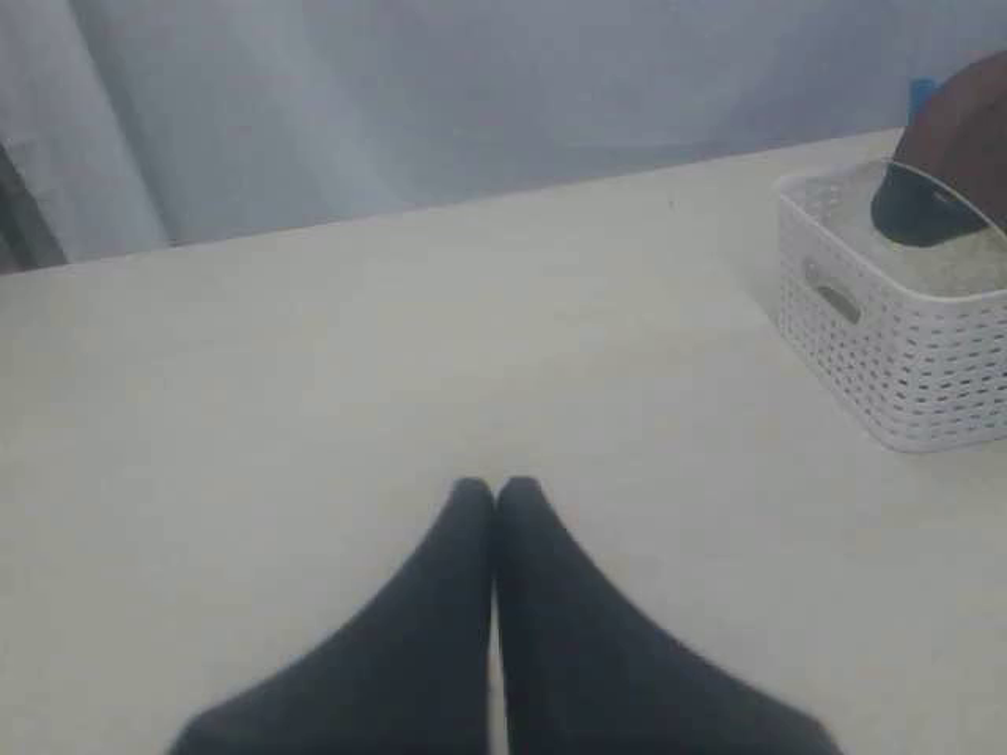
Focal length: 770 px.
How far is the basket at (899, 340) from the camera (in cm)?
37.7
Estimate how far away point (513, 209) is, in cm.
63.6
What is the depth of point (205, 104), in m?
0.652
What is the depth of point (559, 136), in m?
0.710
